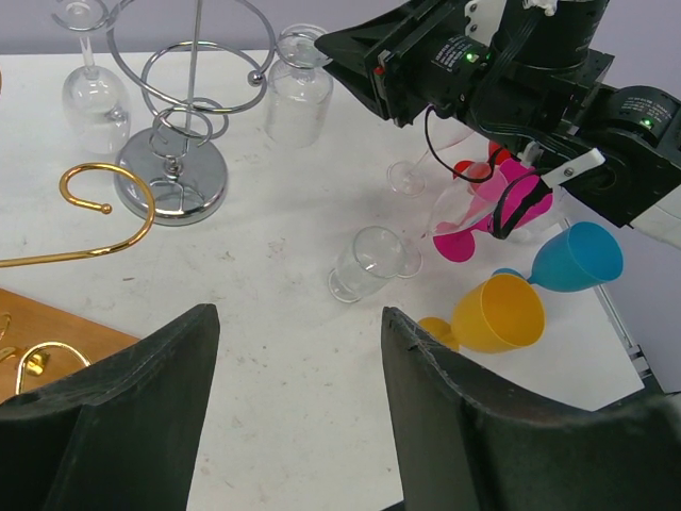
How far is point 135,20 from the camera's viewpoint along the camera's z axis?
64.1 centimetres

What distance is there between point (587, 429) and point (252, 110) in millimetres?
726

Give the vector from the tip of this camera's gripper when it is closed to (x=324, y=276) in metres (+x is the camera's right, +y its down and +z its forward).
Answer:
(-0.010, 0.010, 0.488)

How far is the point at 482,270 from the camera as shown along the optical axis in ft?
2.411

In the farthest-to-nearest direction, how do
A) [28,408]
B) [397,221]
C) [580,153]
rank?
1. [397,221]
2. [580,153]
3. [28,408]

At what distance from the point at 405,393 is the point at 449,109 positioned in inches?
11.57

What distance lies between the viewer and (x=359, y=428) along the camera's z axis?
570 mm

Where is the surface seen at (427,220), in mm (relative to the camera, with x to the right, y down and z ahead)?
(136, -54, 736)

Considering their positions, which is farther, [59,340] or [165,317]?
[165,317]

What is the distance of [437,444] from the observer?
0.080 metres

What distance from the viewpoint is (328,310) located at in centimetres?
62.0

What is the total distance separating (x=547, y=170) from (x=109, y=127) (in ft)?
1.489

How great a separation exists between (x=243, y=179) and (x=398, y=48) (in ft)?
1.159

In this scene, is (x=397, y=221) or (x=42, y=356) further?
(x=397, y=221)

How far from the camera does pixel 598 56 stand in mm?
309

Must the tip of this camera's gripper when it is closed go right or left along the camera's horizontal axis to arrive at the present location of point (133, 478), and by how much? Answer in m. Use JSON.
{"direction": "left", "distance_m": 0.023}

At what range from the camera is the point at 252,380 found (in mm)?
550

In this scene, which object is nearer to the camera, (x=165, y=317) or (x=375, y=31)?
(x=375, y=31)

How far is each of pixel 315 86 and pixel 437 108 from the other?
144mm

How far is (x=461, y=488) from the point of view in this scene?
0.068 m

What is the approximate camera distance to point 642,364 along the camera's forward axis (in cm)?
79.3

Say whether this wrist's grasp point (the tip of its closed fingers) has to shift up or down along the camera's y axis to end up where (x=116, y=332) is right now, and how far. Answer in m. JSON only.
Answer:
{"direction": "down", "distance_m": 0.068}

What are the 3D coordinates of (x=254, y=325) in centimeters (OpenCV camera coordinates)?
(-10.9, 8.8, 57.7)

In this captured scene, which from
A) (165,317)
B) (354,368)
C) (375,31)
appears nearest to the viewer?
(375,31)

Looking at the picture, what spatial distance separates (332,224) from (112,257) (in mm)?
300

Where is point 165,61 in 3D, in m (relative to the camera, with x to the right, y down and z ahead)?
(-0.267, -0.296, 0.688)

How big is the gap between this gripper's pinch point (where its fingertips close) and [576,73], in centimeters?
25.9
